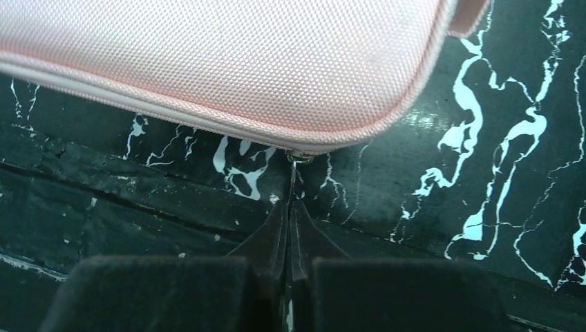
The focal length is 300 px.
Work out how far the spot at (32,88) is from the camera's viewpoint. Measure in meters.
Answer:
approximately 0.215 m
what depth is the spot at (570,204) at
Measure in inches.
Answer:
approximately 7.7 in
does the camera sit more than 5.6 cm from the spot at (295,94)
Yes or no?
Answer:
yes
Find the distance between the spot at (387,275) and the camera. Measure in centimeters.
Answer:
approximately 3.3 cm
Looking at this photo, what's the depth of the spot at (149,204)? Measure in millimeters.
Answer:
approximately 218 mm
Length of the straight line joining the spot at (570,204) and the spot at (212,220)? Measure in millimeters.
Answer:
approximately 242 mm
